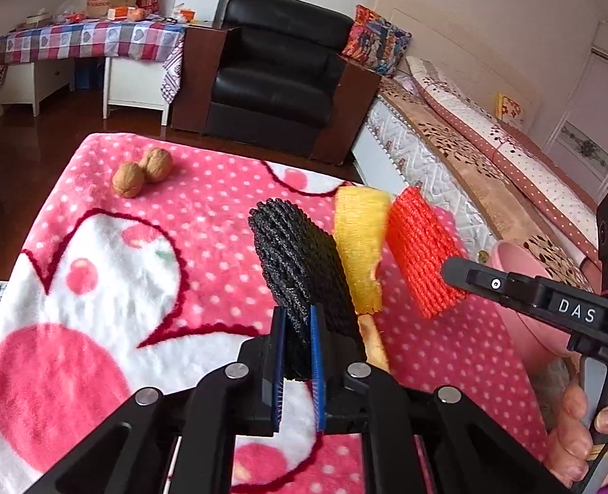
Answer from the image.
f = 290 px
Out of the spot at pixel (164, 358) and the spot at pixel (366, 2), which one is the farther away?

the spot at pixel (366, 2)

Of the spot at pixel (219, 316) and the spot at pixel (271, 237), which lies nearer to the camera?

the spot at pixel (271, 237)

From the camera's viewpoint, is the spot at pixel (401, 146) closer in than the spot at pixel (166, 290)?

no

What distance separates the spot at pixel (253, 118) from the camera, in millimetres?

1260 mm

Determine the distance from the spot at pixel (166, 290) to the spot at pixel (219, 316). (Unit: millimetres)

45 mm

How far would I have to move to get from the spot at pixel (401, 146) to the spot at pixel (164, 358) in a straight line, in millimetres?

1090 mm

